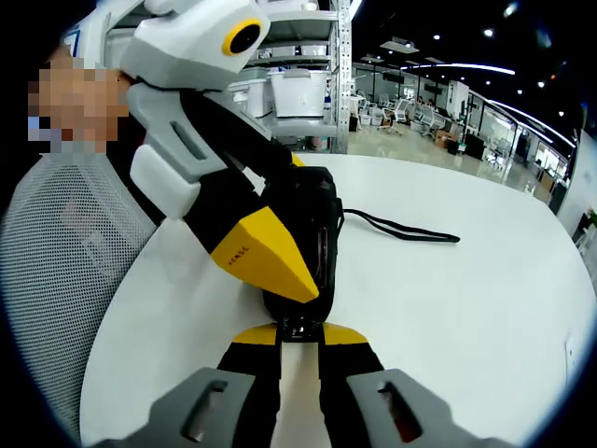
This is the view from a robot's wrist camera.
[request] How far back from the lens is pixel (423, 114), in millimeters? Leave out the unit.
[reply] 3407
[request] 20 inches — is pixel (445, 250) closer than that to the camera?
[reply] Yes.
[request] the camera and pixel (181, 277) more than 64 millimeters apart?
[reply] Yes.
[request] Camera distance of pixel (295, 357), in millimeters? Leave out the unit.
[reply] 108
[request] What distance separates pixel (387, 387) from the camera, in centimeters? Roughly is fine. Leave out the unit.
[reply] 4
